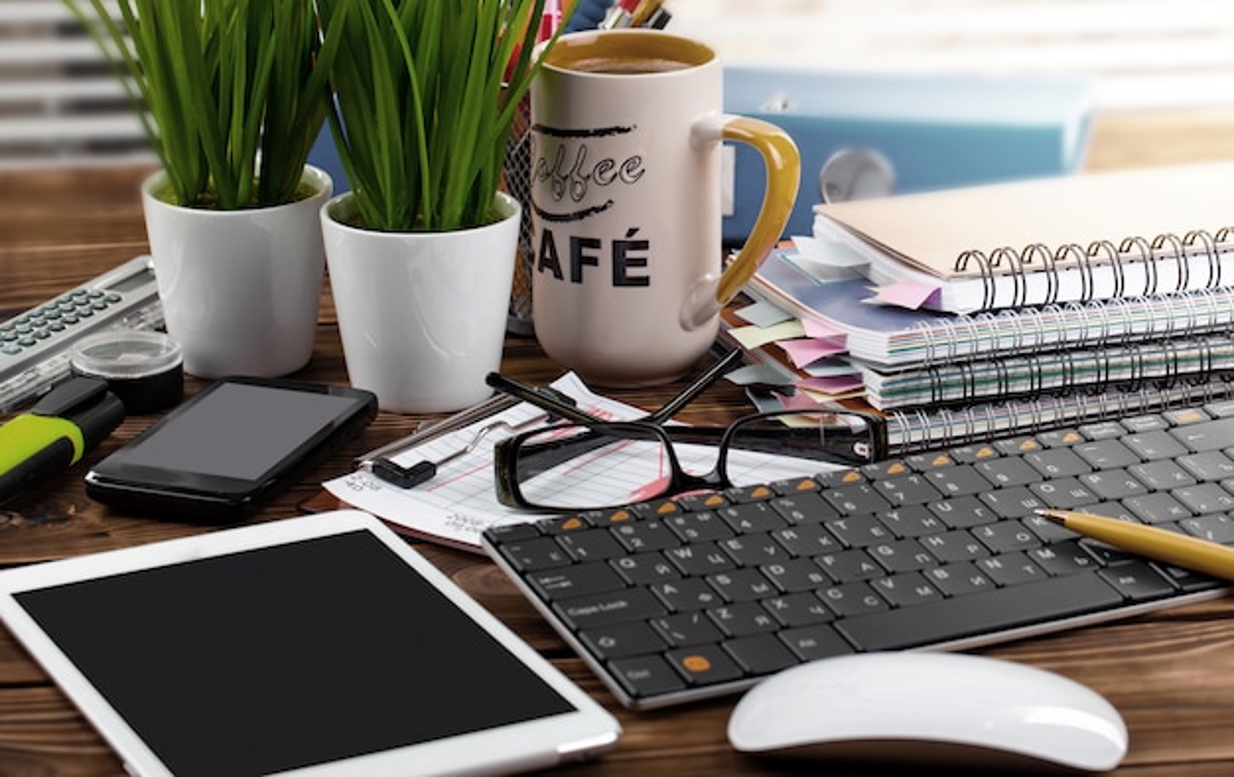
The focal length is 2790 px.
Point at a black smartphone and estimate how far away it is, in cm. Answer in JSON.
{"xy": [229, 448], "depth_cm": 102.5}
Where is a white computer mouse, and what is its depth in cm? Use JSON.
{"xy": [929, 712], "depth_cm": 81.6}
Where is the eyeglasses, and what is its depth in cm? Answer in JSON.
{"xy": [675, 456], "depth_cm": 100.6}
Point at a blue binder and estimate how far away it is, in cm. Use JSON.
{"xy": [905, 131], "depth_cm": 132.3}
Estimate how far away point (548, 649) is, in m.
0.896
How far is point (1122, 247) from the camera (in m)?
1.102
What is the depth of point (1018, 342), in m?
1.070
